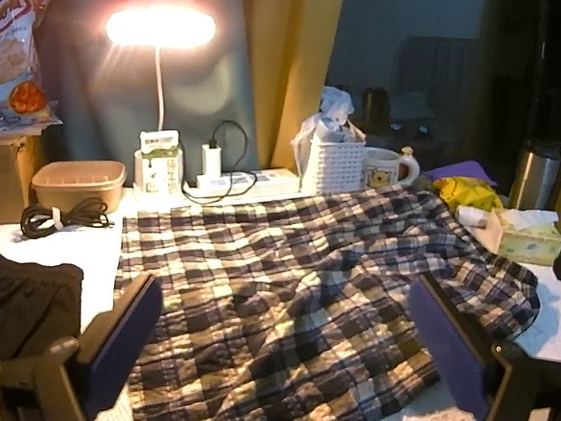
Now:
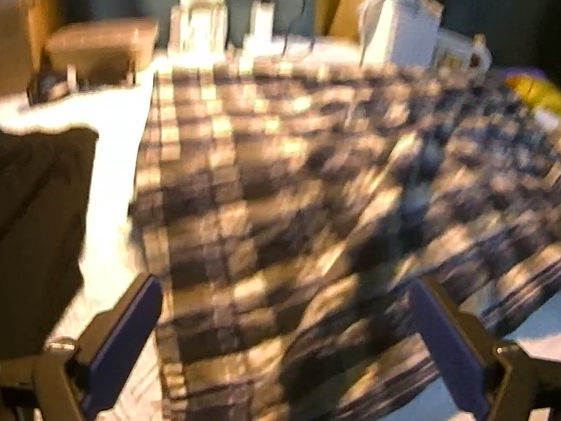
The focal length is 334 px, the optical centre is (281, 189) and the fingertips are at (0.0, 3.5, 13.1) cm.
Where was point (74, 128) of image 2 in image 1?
[63, 266]
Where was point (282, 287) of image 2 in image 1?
[213, 387]
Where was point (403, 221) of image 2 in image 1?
[297, 341]
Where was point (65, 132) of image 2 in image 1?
[56, 267]
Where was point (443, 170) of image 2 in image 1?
[341, 296]
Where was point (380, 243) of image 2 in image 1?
[277, 358]
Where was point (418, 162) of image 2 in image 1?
[319, 291]
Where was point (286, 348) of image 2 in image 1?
out of view
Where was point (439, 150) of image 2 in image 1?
[345, 274]
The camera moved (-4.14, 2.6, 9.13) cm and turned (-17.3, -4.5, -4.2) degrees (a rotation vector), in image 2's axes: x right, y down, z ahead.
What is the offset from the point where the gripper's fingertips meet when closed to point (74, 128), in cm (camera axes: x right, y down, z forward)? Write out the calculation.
Match in image 1: (63, 266)
Lens distortion: too large to triangulate
Depth: about 23.0 cm
Right of the camera: about -16.9 cm
Down from the camera: about -4.9 cm
From the fingertips = (right, down, depth) - fingertips = (-16.9, -4.9, 23.0) - (0.0, 3.5, 13.1) = (-16.9, -8.4, 9.9) cm
Between the fingers? no
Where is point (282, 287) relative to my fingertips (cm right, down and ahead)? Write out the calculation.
Match in image 1: (213, 387)
Lens distortion: too large to triangulate
Depth: about 15.6 cm
Right of the camera = (x - centre x) * depth / focal length = (282 - 281) * 15.6 / 334 = 0.0 cm
Down from the camera = (y - centre y) * depth / focal length = (287 - 189) * 15.6 / 334 = 4.6 cm
From the fingertips = (right, down, depth) - fingertips = (0.0, 4.6, 15.6) - (0.0, 3.5, 13.1) = (0.0, 1.1, 2.5) cm
Between the fingers? no
